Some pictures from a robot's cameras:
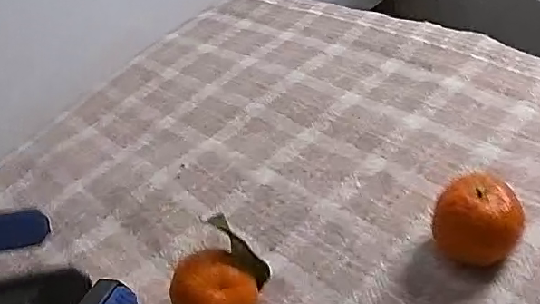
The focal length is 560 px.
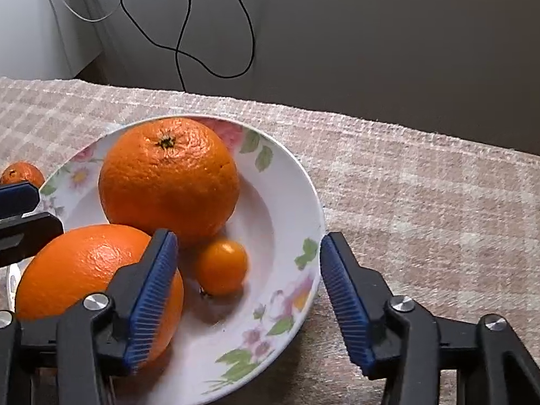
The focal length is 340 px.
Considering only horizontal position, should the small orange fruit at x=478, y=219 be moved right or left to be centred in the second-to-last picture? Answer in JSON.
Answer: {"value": "left"}
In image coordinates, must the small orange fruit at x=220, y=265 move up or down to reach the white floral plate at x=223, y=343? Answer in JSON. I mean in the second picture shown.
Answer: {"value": "down"}
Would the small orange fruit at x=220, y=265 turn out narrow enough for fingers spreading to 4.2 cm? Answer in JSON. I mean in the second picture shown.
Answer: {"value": true}
